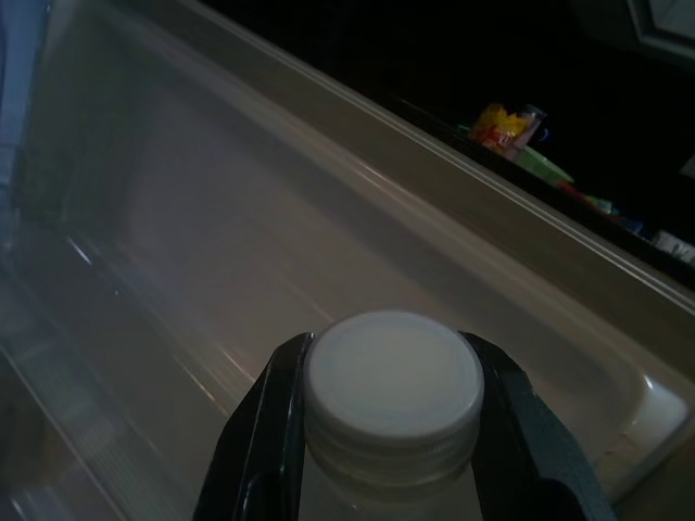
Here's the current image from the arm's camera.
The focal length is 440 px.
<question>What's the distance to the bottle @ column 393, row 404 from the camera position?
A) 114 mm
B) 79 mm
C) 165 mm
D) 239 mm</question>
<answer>B</answer>
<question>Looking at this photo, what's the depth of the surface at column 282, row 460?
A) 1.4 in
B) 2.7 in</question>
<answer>B</answer>
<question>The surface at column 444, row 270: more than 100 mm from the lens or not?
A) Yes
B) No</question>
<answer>A</answer>
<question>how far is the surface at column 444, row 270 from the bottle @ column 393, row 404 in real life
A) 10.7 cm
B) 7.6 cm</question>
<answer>A</answer>
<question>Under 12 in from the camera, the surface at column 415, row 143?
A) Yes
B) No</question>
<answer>A</answer>
